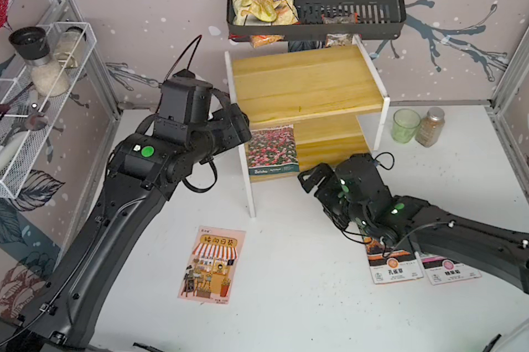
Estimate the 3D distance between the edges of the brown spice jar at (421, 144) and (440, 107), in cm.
11.4
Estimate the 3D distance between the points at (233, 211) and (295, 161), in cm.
22.0
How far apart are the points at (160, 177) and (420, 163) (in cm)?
81.0
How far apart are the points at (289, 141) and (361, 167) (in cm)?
29.5
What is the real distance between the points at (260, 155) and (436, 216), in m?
0.43
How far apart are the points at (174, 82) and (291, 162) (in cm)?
41.0
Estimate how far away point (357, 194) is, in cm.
67.0
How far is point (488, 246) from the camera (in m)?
0.52
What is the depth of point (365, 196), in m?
0.66
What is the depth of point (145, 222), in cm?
47.4
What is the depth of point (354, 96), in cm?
78.5
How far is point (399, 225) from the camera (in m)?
0.61
